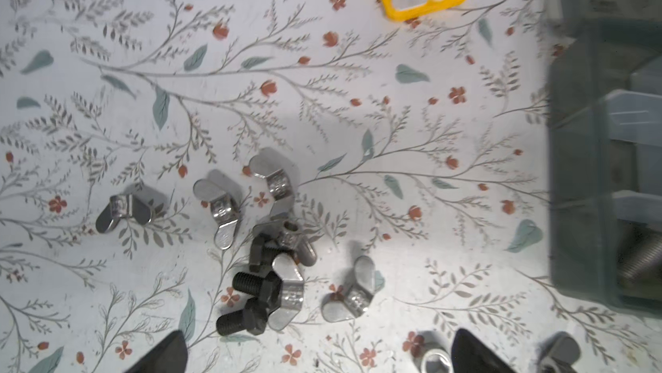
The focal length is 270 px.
To get the floral table cover at (x=124, y=70) centred in the shot as soon as possible, should the camera turn right or left?
[a] left
[b] right
=> a
To push the floral table cover at (x=124, y=70) off the farther of the photo's left and right edges, which side of it do I poke, right or left?
[a] left
[b] right
=> a
